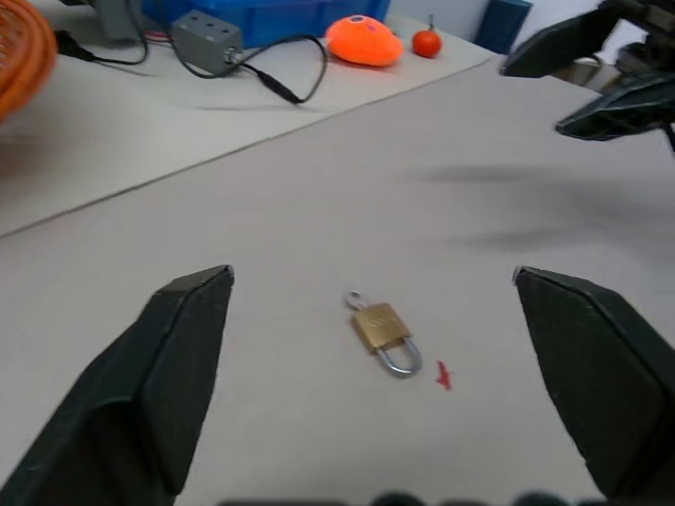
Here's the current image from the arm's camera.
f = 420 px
What is the longest dimension of the padlock near column 381, row 327? Round it.
Answer: 0.06 m
Give me the depth of the padlock near column 381, row 327. Round it.
Answer: 0.22 m
